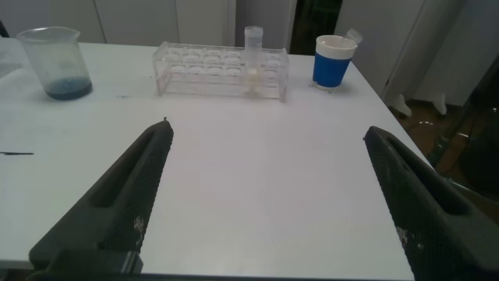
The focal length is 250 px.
Q1. Find the true width of the blue-and-white paper cup at (335, 47).
Options: 9.4 cm | 6.3 cm
A1. 6.3 cm

Q2. How much does the blue-and-white paper cup at (335, 47) measure along its longest side?
Options: 6.8 cm | 10.1 cm
A2. 10.1 cm

Q3. What's the distance from my viewpoint to the blue-and-white paper cup at (335, 47)?
Options: 28.3 cm | 16.0 cm | 9.0 cm | 50.0 cm
A3. 50.0 cm

